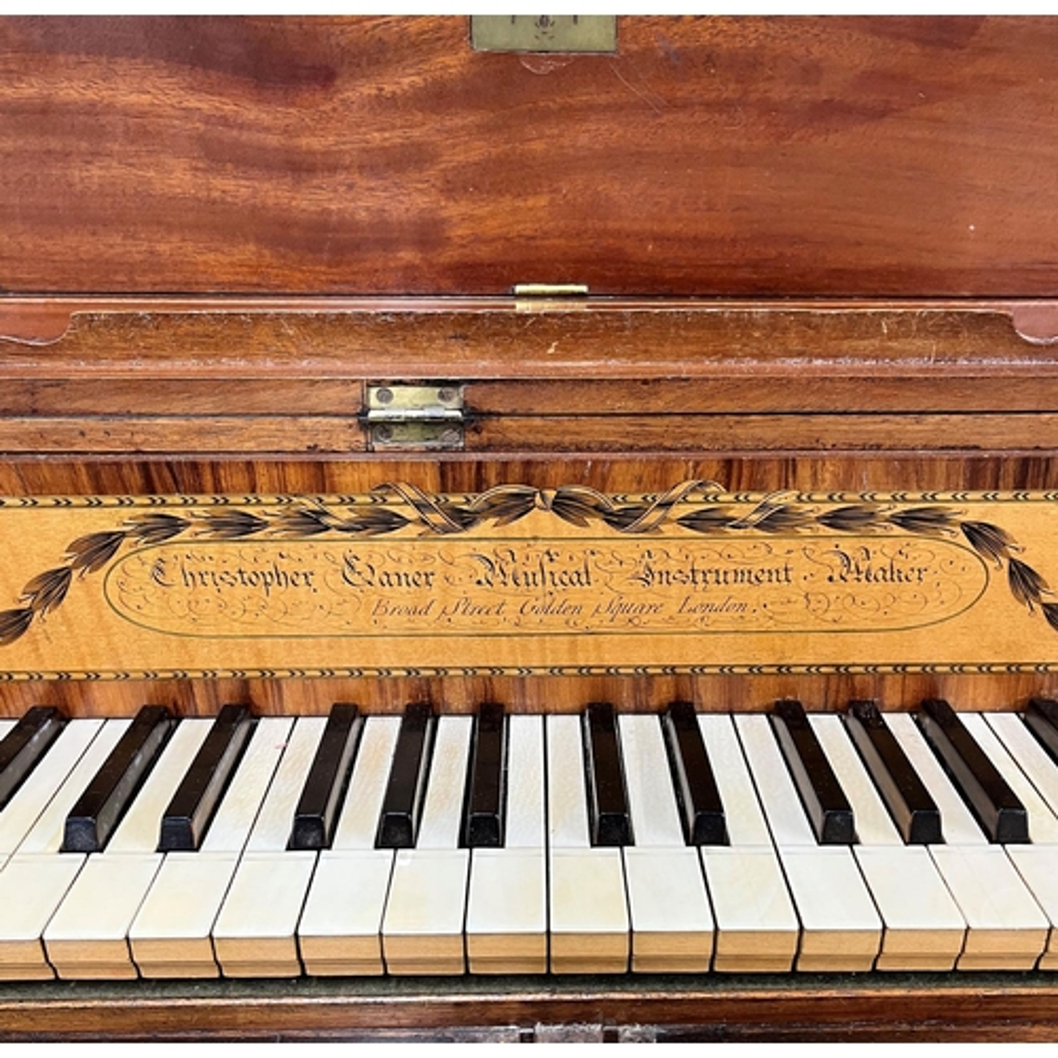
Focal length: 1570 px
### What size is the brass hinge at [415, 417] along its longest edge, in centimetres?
Roughly 2.9 centimeters

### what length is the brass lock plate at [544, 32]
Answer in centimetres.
Roughly 4.2 centimeters

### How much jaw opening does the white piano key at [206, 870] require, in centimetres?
Roughly 1.9 centimeters

